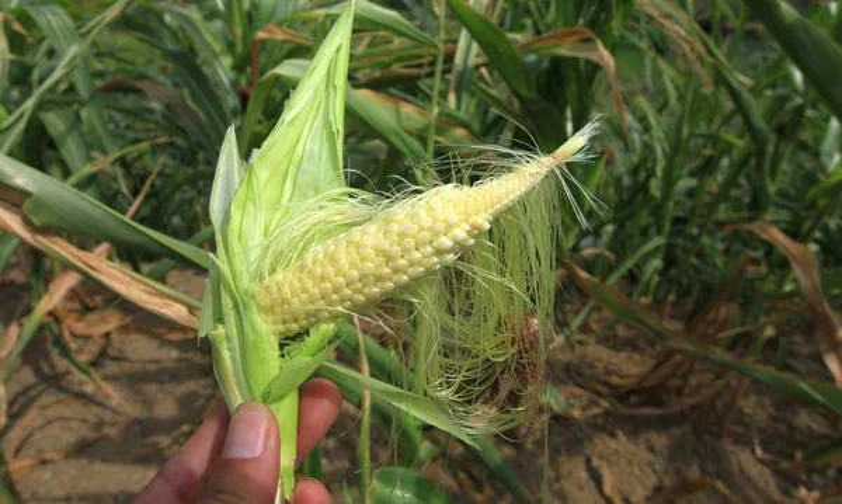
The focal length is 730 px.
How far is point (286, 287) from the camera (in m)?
0.252
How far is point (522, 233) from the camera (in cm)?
27.4
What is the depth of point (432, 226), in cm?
23.4
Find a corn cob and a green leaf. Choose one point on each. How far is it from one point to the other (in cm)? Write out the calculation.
Corn cob: at (396, 246), depth: about 23.7 cm
Green leaf: at (406, 402), depth: about 25.4 cm
Gap in the image plane: about 5.4 cm
Depth gap = 25.4 - 23.7 = 1.7 cm
Total distance = sqrt(gap in the image plane^2 + depth gap^2) = sqrt(5.4^2 + 1.7^2) = 5.7 cm
